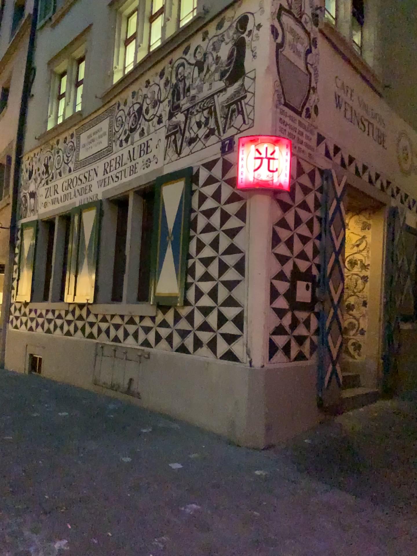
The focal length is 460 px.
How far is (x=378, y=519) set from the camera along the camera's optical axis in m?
2.86

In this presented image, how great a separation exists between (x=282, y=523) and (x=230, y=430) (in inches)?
64.0

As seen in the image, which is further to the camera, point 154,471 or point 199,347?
point 199,347

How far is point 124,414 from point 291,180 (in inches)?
120

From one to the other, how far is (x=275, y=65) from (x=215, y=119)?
2.67 ft

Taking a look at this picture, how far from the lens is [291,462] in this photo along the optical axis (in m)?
3.83

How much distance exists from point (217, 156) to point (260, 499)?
331cm

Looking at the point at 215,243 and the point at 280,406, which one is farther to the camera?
the point at 215,243

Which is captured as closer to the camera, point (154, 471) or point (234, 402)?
point (154, 471)

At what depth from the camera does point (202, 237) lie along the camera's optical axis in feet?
16.2

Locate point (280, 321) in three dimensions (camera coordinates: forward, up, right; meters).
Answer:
(4.57, -0.49, 0.72)

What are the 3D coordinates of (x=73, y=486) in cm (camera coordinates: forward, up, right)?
(312, -145, -91)

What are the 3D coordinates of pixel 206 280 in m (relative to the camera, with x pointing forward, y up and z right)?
(4.82, -0.09, -0.01)

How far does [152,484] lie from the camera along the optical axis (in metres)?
3.23

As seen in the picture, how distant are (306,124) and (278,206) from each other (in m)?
0.97

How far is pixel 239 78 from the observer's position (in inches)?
184

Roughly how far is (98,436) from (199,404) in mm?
1089

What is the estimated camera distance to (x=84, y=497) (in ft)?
9.74

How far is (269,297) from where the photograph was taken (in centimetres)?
447

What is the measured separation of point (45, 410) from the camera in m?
4.97

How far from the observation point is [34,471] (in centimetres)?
335
